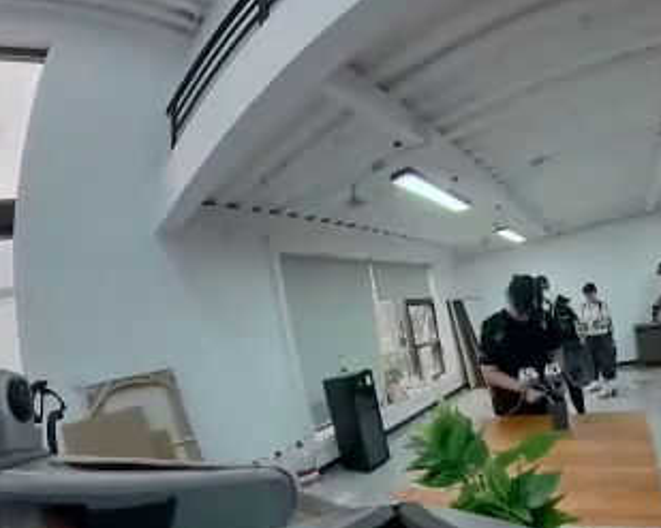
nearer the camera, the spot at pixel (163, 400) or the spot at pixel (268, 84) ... spot at pixel (268, 84)
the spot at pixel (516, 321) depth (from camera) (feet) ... 5.2
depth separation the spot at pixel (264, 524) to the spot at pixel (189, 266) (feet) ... 9.4
